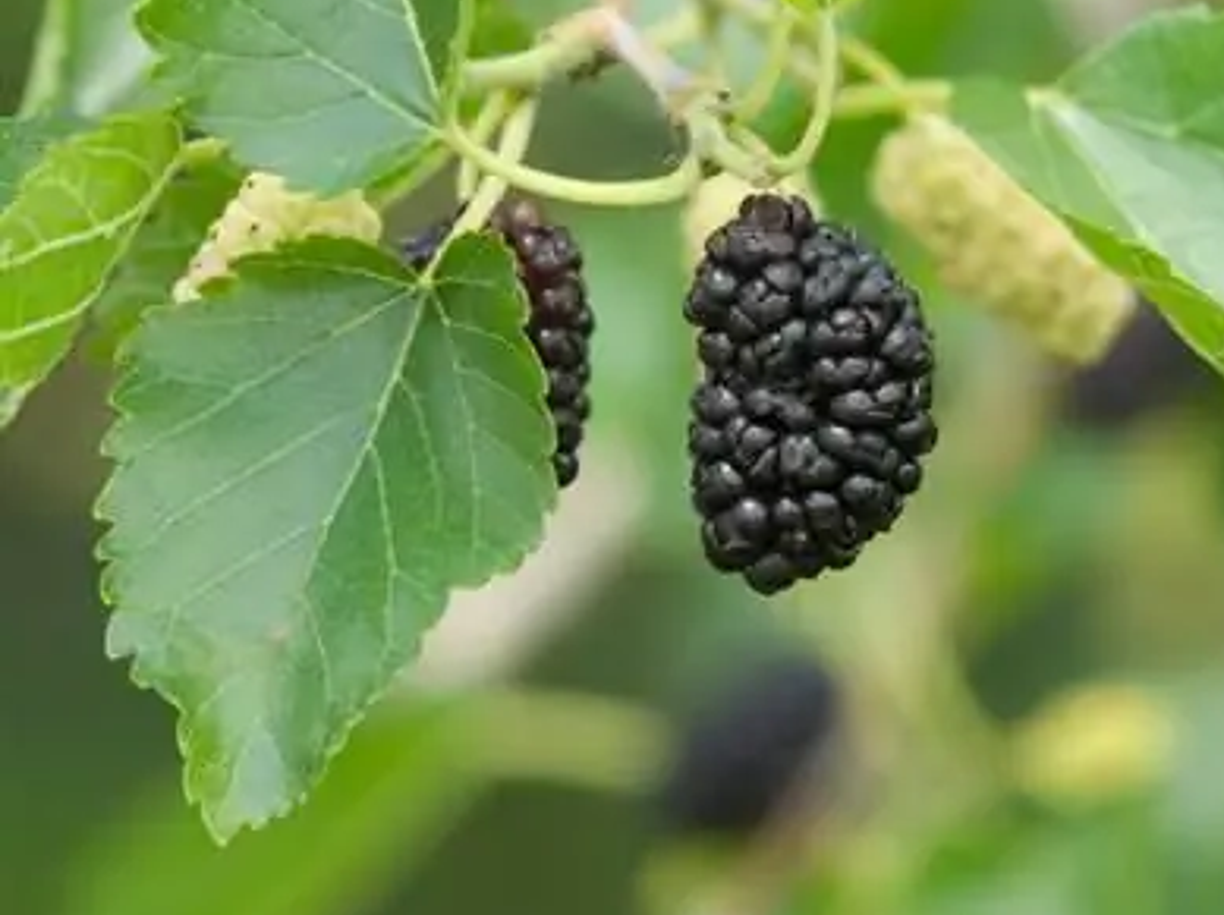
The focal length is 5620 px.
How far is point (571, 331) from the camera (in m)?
0.358
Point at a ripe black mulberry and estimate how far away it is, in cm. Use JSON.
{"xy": [803, 394], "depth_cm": 34.5}
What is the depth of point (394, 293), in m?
0.355
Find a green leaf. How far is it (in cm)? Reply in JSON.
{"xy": [316, 495], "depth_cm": 35.0}
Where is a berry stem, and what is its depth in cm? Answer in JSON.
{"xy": [571, 183], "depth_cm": 35.0}
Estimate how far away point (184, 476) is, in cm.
35.0
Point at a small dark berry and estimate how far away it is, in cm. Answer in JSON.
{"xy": [545, 316], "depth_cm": 35.6}
